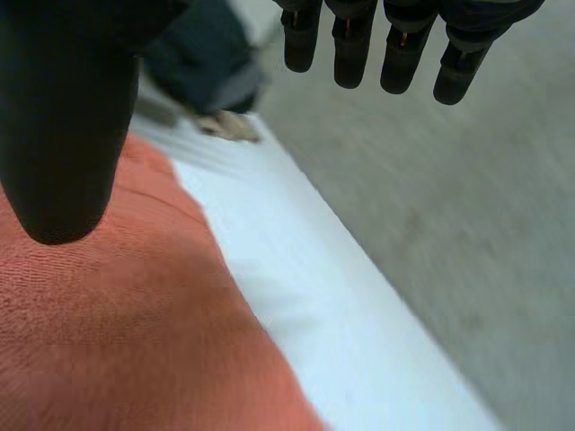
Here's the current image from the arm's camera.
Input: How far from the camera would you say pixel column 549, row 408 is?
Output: Roughly 50.4cm from the viewpoint.
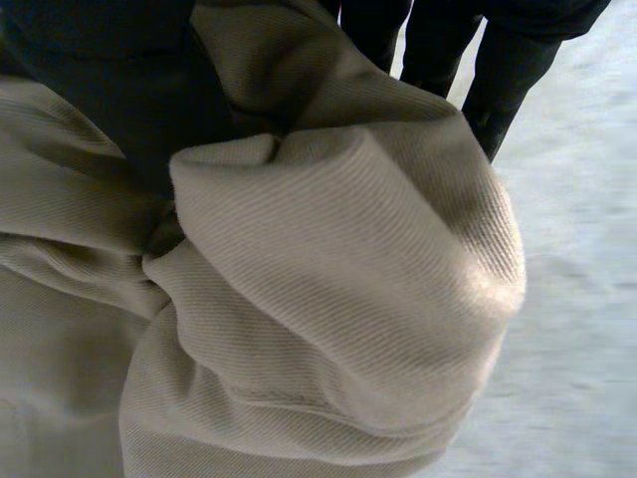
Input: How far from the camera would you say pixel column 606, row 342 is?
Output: Roughly 50.4cm from the viewpoint.
